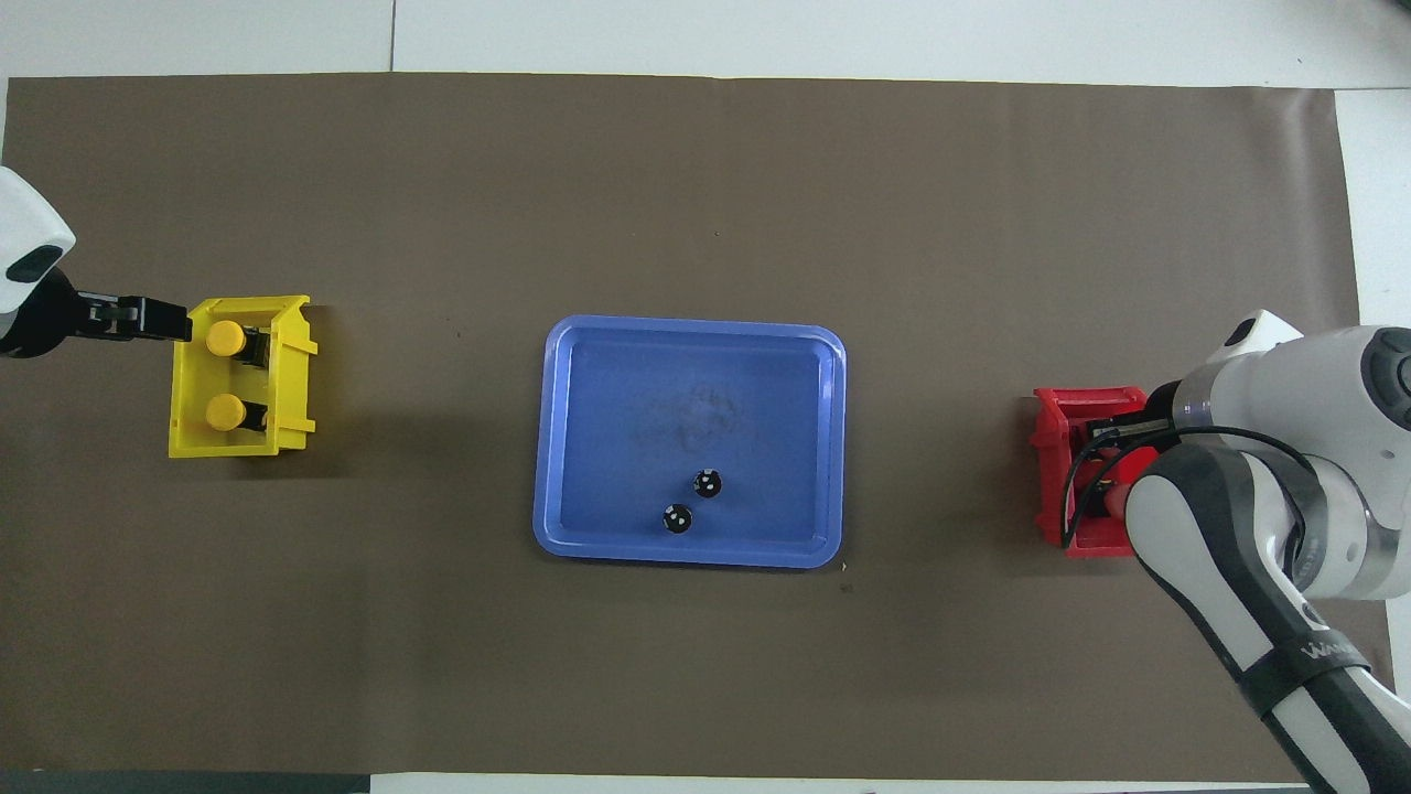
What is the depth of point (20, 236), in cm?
46.6
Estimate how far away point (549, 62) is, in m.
0.906
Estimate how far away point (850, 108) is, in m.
0.891
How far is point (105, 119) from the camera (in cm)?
90.4
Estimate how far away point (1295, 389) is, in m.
0.490
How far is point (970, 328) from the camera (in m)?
0.870
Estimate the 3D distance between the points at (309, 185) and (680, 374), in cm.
48.9
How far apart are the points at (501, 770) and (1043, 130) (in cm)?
94.8
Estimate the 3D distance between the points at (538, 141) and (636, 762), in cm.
70.9
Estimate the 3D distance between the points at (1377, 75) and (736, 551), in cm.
94.4
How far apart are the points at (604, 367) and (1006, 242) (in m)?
0.488
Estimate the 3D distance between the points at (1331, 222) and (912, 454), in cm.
56.6
